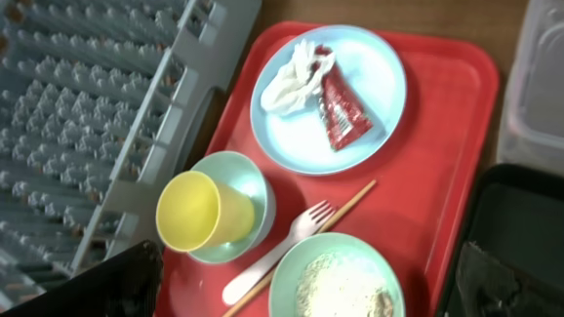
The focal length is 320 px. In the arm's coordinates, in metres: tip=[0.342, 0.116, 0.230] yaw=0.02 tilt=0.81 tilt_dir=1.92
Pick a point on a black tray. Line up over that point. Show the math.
Black tray: pixel (544, 219)
Going straight down, the gripper lands at: (388, 250)
Gap right in the picture ≈ 0.135 m
Gap up in the picture ≈ 0.025 m
Picture right, in the arm's axes = (cos(yaw), sin(yaw)) = (cos(0.02), sin(0.02)) = (1.000, 0.020)
Picture up, in the arm's axes = (-sin(yaw), cos(yaw)) = (-0.020, 1.000)
Move = gap right * picture right + gap up * picture up = 0.135 * (1.000, 0.020) + 0.025 * (-0.020, 1.000) = (0.135, 0.028) m
Target = tip + move = (0.342, 0.116) + (0.135, 0.028) = (0.477, 0.144) m
Length of the move = sqrt(0.135^2 + 0.028^2) = 0.138 m
Lined up to begin with (within 0.02 m)? 0.138 >= 0.02, so no
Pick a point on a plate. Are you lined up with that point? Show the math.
Plate: pixel (291, 137)
Going straight down, the gripper lands at: (388, 250)
Gap right in the picture ≈ -0.103 m
Gap up in the picture ≈ 0.128 m
Picture right, in the arm's axes = (cos(yaw), sin(yaw)) = (cos(0.02), sin(0.02)) = (1.000, 0.020)
Picture up, in the arm's axes = (-sin(yaw), cos(yaw)) = (-0.020, 1.000)
Move = gap right * picture right + gap up * picture up = -0.103 * (1.000, 0.020) + 0.128 * (-0.020, 1.000) = (-0.106, 0.126) m
Target = tip + move = (0.342, 0.116) + (-0.106, 0.126) = (0.236, 0.242) m
Length of the move = sqrt((-0.106)^2 + 0.126^2) = 0.165 m
Lined up (within 0.02 m)? 0.165 >= 0.02, so no
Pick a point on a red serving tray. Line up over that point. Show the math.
Red serving tray: pixel (406, 217)
Going straight down, the gripper lands at: (388, 250)
Gap right in the picture ≈ 0.020 m
Gap up in the picture ≈ 0.031 m
Picture right, in the arm's axes = (cos(yaw), sin(yaw)) = (cos(0.02), sin(0.02)) = (1.000, 0.020)
Picture up, in the arm's axes = (-sin(yaw), cos(yaw)) = (-0.020, 1.000)
Move = gap right * picture right + gap up * picture up = 0.020 * (1.000, 0.020) + 0.031 * (-0.020, 1.000) = (0.019, 0.031) m
Target = tip + move = (0.342, 0.116) + (0.019, 0.031) = (0.361, 0.147) m
Length of the move = sqrt(0.019^2 + 0.031^2) = 0.036 m
Lined up to begin with (within 0.02 m)? 0.036 >= 0.02, so no
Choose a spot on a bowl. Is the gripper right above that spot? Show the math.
Bowl: pixel (226, 166)
Going straight down, the gripper lands at: (388, 250)
Gap right in the picture ≈ -0.173 m
Gap up in the picture ≈ 0.091 m
Picture right, in the arm's axes = (cos(yaw), sin(yaw)) = (cos(0.02), sin(0.02)) = (1.000, 0.020)
Picture up, in the arm's axes = (-sin(yaw), cos(yaw)) = (-0.020, 1.000)
Move = gap right * picture right + gap up * picture up = -0.173 * (1.000, 0.020) + 0.091 * (-0.020, 1.000) = (-0.175, 0.088) m
Target = tip + move = (0.342, 0.116) + (-0.175, 0.088) = (0.167, 0.204) m
Length of the move = sqrt((-0.175)^2 + 0.088^2) = 0.196 m
Lined up (within 0.02 m)? 0.196 >= 0.02, so no
